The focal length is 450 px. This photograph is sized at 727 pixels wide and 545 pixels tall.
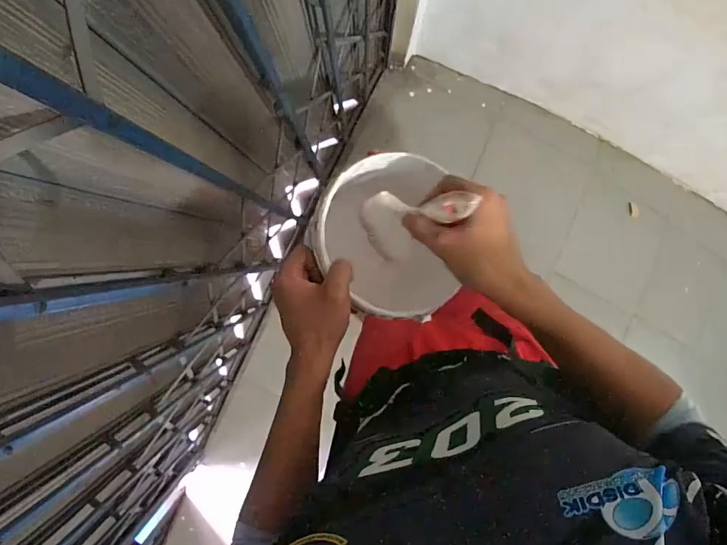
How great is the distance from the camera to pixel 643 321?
1.428m

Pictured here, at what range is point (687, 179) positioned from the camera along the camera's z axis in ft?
4.217

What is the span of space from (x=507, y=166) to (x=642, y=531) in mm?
1381

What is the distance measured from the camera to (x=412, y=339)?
2.148 feet

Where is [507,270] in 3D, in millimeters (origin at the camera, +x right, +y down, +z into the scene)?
(125, 0, 380)

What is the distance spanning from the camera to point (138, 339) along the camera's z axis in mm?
645

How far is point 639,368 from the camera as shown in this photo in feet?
1.153

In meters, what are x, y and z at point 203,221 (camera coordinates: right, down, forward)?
(-0.258, -0.080, 0.695)

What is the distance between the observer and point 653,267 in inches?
55.92

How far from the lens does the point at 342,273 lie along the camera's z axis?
0.435 meters

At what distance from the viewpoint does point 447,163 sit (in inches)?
54.75

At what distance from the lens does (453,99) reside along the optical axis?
138.9 cm

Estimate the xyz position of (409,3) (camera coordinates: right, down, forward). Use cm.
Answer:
(12.0, -67.0, 99.0)
